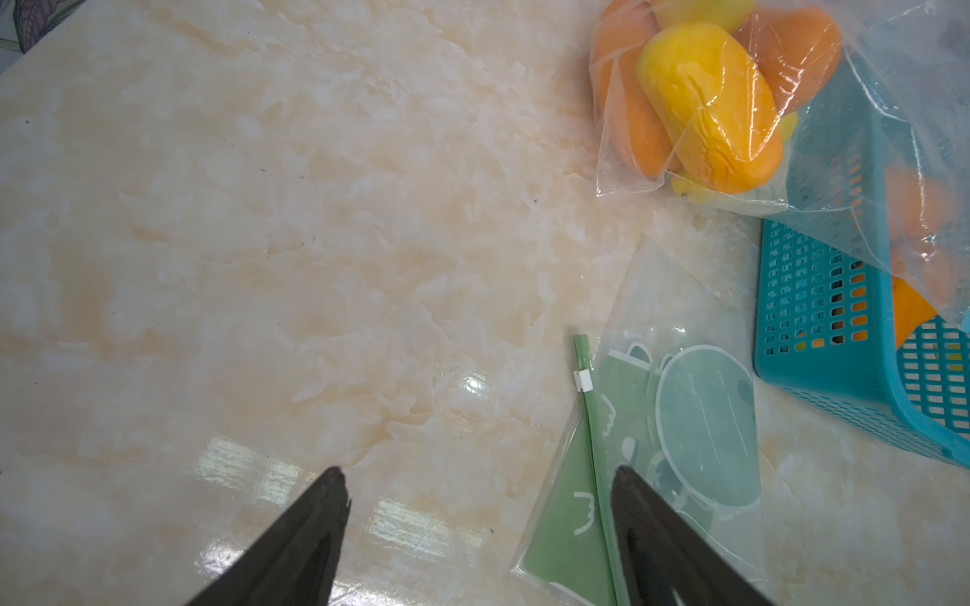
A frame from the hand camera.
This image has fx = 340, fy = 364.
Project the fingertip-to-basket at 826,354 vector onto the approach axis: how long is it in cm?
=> Around 14.4 centimeters.
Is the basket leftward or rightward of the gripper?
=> Right.
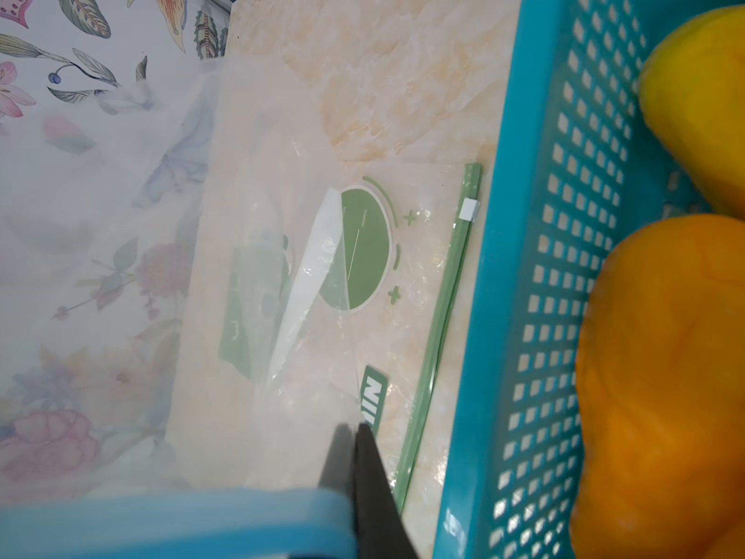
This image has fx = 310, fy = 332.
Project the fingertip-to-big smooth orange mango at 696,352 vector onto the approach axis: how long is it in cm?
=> Around 1.9 centimeters.
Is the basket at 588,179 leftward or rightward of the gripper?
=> Right.
